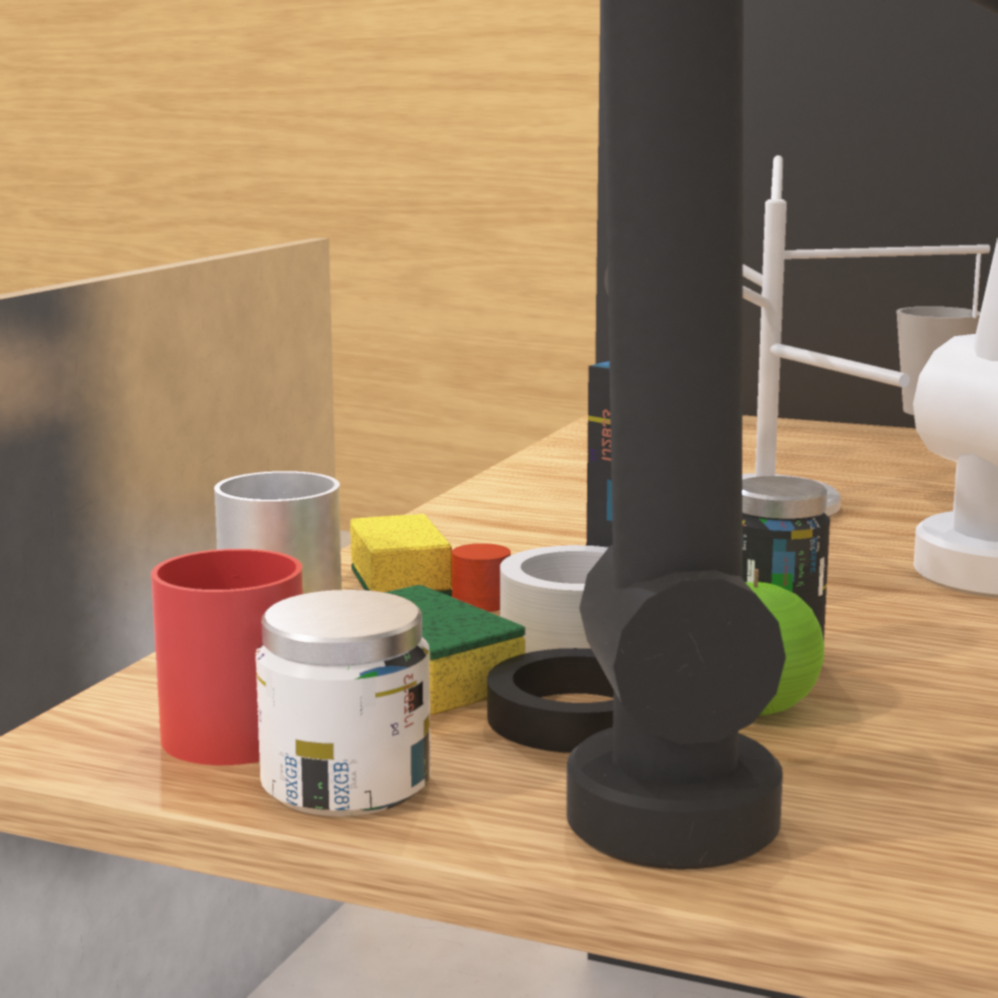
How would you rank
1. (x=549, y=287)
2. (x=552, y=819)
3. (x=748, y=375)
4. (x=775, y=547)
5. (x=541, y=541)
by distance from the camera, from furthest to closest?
(x=549, y=287), (x=748, y=375), (x=541, y=541), (x=775, y=547), (x=552, y=819)

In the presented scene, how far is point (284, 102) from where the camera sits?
3818mm

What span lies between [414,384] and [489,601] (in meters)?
2.669

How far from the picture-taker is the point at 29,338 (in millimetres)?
1479

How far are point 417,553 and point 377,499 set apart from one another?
2.764 meters

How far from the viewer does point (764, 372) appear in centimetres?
139.3

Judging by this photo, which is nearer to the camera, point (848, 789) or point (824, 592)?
point (848, 789)

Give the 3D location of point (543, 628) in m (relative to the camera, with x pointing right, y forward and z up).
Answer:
(0.028, 1.048, -0.082)

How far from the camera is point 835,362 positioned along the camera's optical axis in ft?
4.299

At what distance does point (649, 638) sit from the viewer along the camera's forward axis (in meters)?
0.748

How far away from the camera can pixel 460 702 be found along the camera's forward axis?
969 millimetres

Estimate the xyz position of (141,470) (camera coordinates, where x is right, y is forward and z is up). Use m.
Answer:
(-0.360, 1.660, 0.029)

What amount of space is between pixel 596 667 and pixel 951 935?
31.9 centimetres

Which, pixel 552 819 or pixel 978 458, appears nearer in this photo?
pixel 552 819

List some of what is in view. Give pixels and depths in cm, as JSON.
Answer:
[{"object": "cylinder", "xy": [478, 574], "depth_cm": 113.9}, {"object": "mug", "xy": [215, 649], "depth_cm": 87.4}]

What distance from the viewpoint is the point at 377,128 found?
145.36 inches

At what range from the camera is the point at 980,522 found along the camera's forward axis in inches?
46.98

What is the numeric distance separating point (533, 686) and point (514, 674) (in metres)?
0.026
